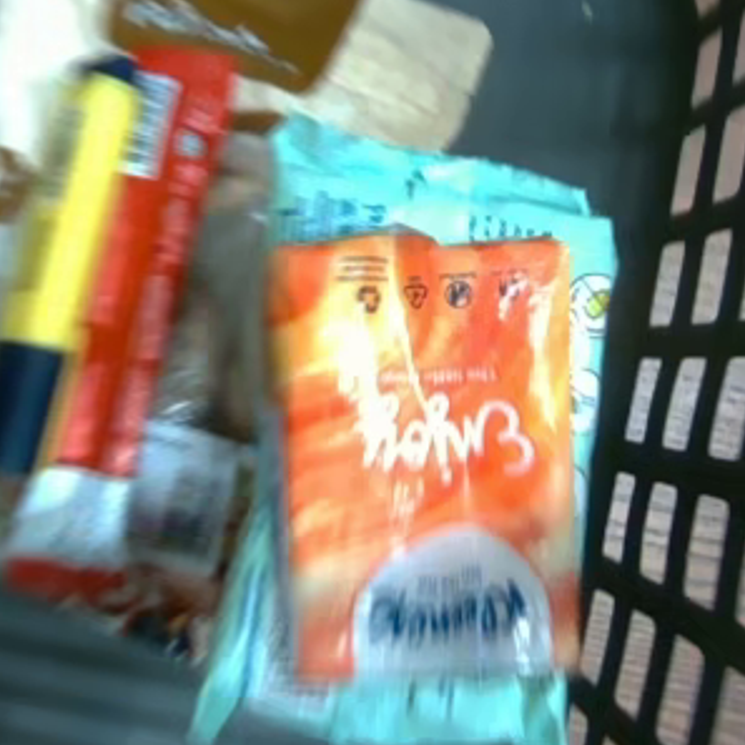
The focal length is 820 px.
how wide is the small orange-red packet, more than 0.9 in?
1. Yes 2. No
1
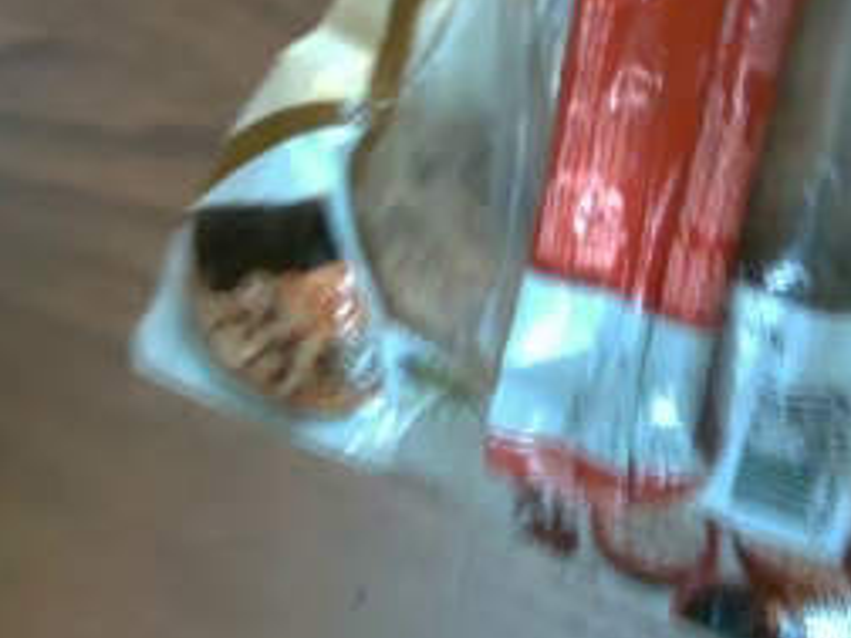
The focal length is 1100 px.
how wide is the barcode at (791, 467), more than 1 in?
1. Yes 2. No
2
